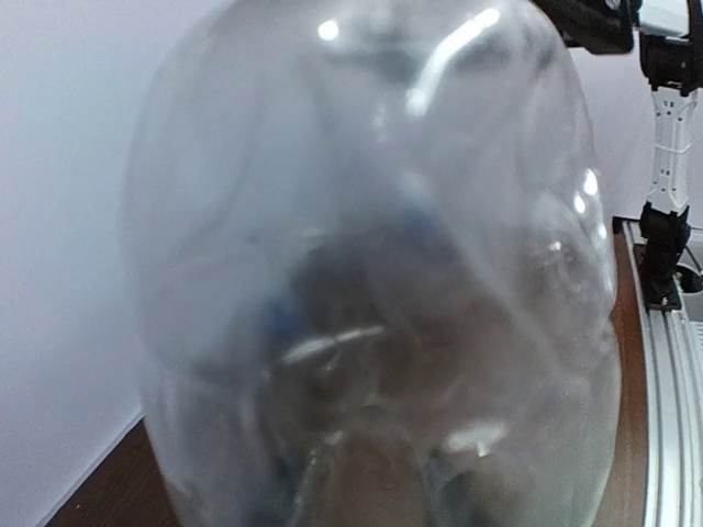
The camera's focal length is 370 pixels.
> What depth does the camera see pixel (653, 331) at, in centimetres? Reply in plain English.
Pixel (653, 331) sits about 43.4 cm away.
> Find the depth of pixel (627, 507). I need it in centimetres. Reply in plain English.
Depth: 26.0 cm.
> I'd like to know which is nearer the camera: pixel (74, 305) or pixel (121, 315). Reply in plain English.
Pixel (74, 305) is closer to the camera.
